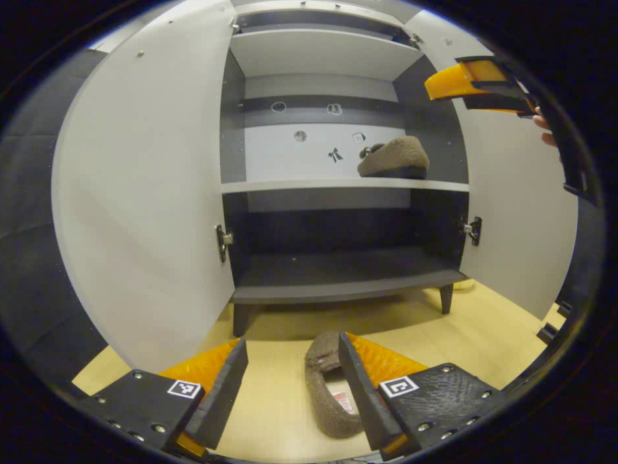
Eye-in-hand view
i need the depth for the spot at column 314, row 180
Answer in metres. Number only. 0.282
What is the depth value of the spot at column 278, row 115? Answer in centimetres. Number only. 50.9
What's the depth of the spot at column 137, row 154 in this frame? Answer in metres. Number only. 0.107
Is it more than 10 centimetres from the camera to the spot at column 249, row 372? yep
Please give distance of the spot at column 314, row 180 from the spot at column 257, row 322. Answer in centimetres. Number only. 29.7
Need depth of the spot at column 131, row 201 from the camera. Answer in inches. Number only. 4.3
